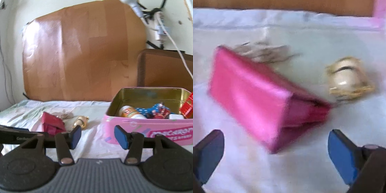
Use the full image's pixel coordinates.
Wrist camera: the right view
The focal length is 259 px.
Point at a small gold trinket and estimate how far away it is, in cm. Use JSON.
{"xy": [348, 79], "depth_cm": 24.7}
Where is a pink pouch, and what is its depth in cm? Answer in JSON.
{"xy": [260, 101], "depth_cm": 19.2}
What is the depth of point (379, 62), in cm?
32.2
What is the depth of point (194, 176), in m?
0.077
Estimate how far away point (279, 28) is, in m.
0.391
